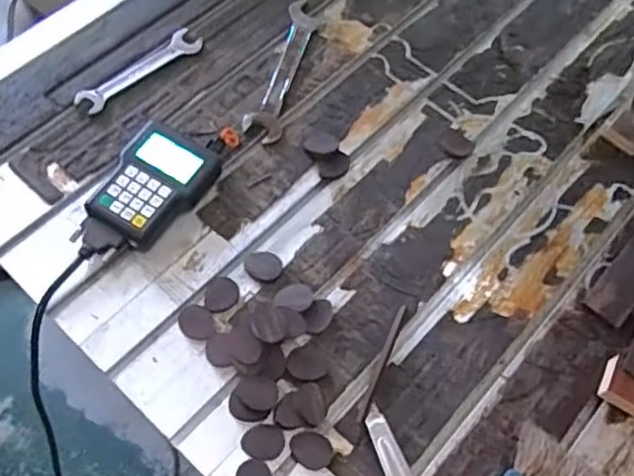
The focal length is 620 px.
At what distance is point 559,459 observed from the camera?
0.643m

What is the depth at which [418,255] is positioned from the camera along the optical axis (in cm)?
76.2

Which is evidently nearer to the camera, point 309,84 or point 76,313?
point 76,313

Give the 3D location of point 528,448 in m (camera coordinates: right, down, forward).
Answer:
(0.218, 0.219, 0.652)

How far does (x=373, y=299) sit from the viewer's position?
2.379ft

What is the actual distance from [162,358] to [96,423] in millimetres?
788

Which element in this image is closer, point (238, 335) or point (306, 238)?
point (238, 335)

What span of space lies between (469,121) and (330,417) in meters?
0.450

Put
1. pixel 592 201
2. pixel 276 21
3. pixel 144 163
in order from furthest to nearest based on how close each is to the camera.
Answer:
pixel 276 21, pixel 592 201, pixel 144 163

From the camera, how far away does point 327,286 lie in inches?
28.56

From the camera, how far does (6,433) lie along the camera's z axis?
1.283m

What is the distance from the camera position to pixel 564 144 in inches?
34.27

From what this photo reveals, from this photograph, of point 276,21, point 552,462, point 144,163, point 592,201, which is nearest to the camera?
point 552,462

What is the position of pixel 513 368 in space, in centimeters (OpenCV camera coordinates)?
(21.9, 14.7, 71.0)

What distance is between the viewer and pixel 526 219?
80.9cm

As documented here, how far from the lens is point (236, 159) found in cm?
78.5

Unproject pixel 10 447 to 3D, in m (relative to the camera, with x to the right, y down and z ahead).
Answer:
(-0.655, 0.449, 1.269)

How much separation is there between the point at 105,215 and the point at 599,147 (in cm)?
64.6

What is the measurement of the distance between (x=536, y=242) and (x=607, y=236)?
0.296ft

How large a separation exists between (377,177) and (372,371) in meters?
0.256

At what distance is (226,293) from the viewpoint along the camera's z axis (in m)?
0.703

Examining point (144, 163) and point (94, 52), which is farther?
point (94, 52)

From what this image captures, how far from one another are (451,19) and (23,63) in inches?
24.04
